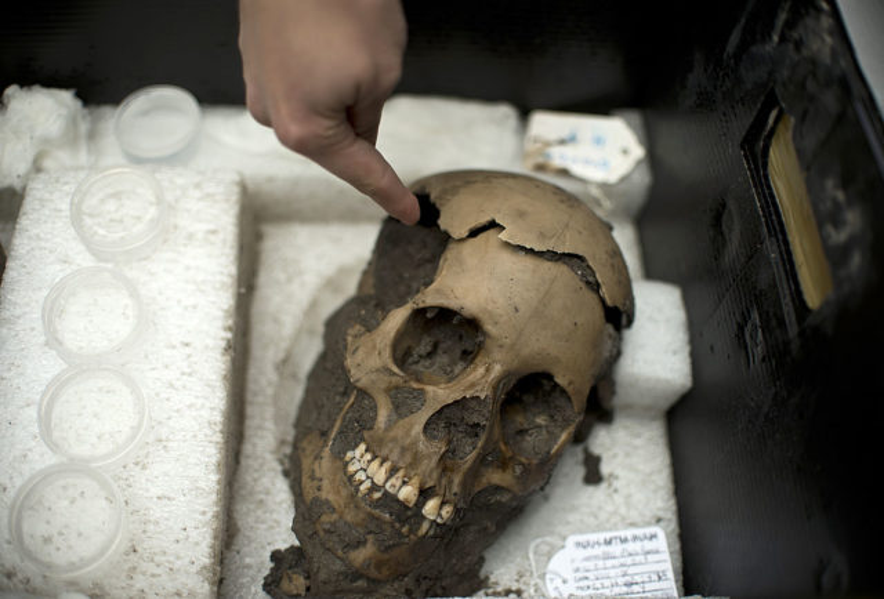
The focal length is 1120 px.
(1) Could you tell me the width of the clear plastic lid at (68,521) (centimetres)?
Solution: about 5.1 cm
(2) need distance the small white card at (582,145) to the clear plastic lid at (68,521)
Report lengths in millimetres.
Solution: about 332 mm
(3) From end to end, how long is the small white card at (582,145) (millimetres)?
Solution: about 67 mm
